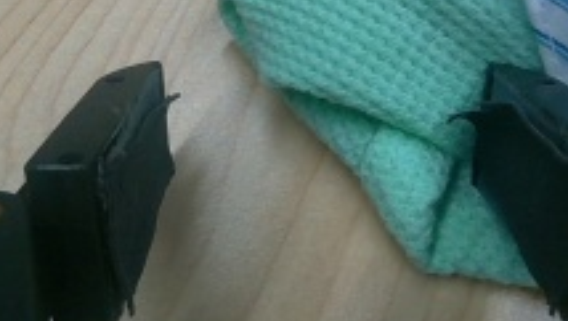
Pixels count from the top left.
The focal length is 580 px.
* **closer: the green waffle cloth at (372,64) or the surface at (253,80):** the green waffle cloth at (372,64)
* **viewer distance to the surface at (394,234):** 9.8 cm
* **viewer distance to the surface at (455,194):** 9.0 cm
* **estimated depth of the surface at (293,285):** 10.0 cm
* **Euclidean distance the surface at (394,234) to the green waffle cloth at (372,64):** 2.9 cm
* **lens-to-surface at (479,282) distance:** 9.6 cm
